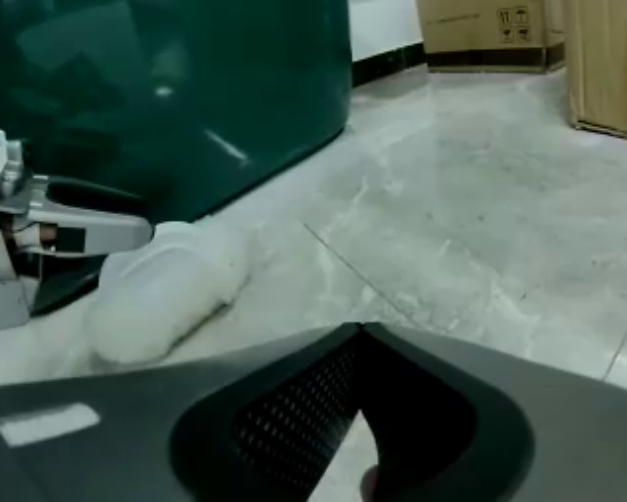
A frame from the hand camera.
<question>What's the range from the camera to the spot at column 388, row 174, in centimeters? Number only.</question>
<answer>38.5</answer>
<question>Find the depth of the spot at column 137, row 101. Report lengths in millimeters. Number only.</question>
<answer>315</answer>
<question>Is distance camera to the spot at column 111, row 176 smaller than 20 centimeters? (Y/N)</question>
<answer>N</answer>
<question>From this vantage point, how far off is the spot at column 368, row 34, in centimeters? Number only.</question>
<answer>90.6</answer>
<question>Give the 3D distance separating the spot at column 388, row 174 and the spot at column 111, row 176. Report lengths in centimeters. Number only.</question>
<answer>36.0</answer>
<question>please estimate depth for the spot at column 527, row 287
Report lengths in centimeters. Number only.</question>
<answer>18.9</answer>
